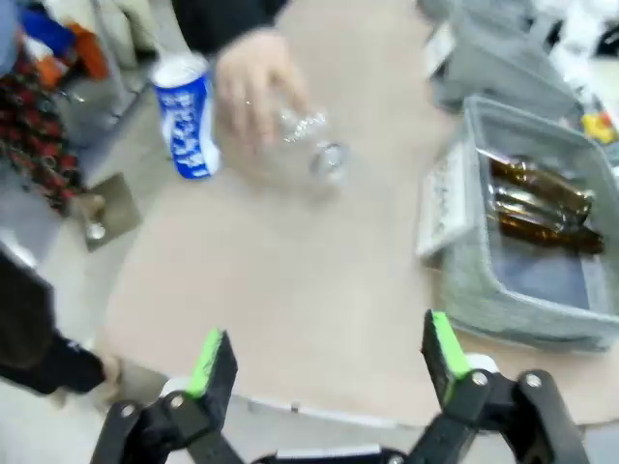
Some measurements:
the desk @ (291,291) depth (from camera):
31.3 centimeters
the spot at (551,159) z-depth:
40.7 centimeters
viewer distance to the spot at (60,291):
117.9 centimeters
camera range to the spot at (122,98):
178.0 centimeters
